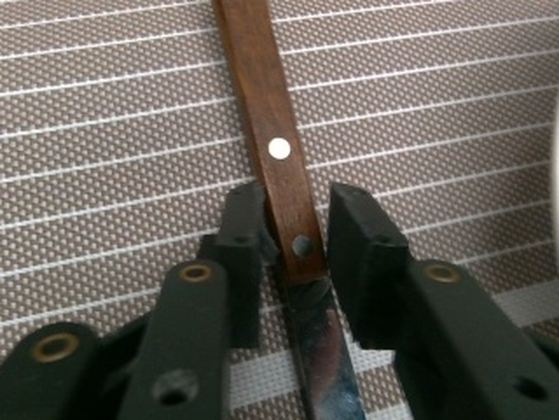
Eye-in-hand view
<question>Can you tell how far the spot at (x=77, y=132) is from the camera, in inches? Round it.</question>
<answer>4 in</answer>
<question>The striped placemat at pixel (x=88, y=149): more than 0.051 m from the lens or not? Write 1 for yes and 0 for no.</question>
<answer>1</answer>
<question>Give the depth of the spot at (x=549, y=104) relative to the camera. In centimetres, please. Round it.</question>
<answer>14 cm</answer>
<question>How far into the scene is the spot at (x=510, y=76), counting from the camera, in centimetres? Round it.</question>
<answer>14 cm</answer>
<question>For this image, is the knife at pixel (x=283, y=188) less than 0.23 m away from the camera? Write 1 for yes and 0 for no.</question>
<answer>1</answer>
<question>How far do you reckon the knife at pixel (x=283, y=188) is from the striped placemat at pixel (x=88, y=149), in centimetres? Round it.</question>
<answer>6 cm</answer>
